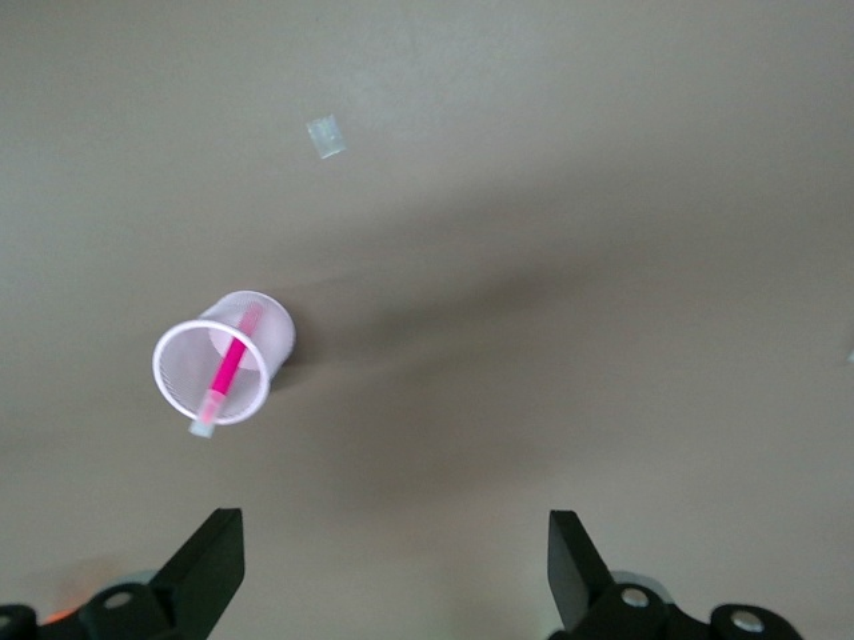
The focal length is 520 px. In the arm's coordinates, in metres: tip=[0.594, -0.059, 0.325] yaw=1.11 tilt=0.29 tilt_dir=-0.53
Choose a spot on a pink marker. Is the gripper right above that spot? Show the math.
Pink marker: at (203, 426)
Going straight down, the gripper lands at: (426, 259)
Error right in the picture ≈ -0.179 m
Error up in the picture ≈ -0.107 m
Picture right, in the arm's axes = (cos(yaw), sin(yaw)) = (cos(1.11), sin(1.11)) = (0.445, 0.896)
Picture up, in the arm's axes = (-sin(yaw), cos(yaw)) = (-0.896, 0.445)
Move = error right × picture right + error up × picture up = -0.179 × (0.445, 0.896) + (-0.107) × (-0.896, 0.445) = (0.016, -0.208) m
Target = tip + move = (0.594, -0.059) + (0.016, -0.208) = (0.610, -0.267) m
Length of the move = √(0.016² + (-0.208)²) = 0.209 m
Lined up (within 0.02 m)? 0.209 ≥ 0.02, so no
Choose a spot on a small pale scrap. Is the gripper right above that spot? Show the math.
Small pale scrap: at (324, 132)
Going straight down, the gripper lands at: (426, 259)
Error right in the picture ≈ -0.083 m
Error up in the picture ≈ 0.111 m
Picture right, in the arm's axes = (cos(yaw), sin(yaw)) = (cos(1.11), sin(1.11)) = (0.445, 0.896)
Picture up, in the arm's axes = (-sin(yaw), cos(yaw)) = (-0.896, 0.445)
Move = error right × picture right + error up × picture up = -0.083 × (0.445, 0.896) + 0.111 × (-0.896, 0.445) = (-0.136, -0.025) m
Target = tip + move = (0.594, -0.059) + (-0.136, -0.025) = (0.458, -0.084) m
Length of the move = √((-0.136)² + (-0.025)²) = 0.138 m
Lined up (within 0.02 m)? 0.138 ≥ 0.02, so no
